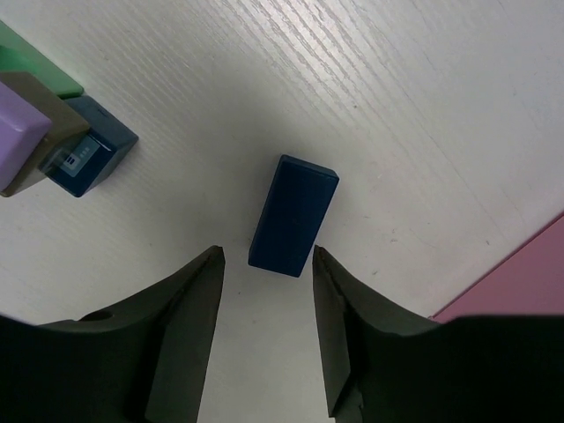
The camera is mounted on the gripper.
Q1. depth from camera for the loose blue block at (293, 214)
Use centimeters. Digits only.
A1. 17.5

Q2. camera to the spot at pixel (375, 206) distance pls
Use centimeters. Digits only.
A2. 19.0

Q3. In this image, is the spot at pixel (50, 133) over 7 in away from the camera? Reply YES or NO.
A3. NO

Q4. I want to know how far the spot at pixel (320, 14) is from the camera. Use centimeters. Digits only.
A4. 15.1

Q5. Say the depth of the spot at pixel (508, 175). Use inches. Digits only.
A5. 7.3

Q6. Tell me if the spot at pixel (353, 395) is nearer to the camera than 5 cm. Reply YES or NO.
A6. NO

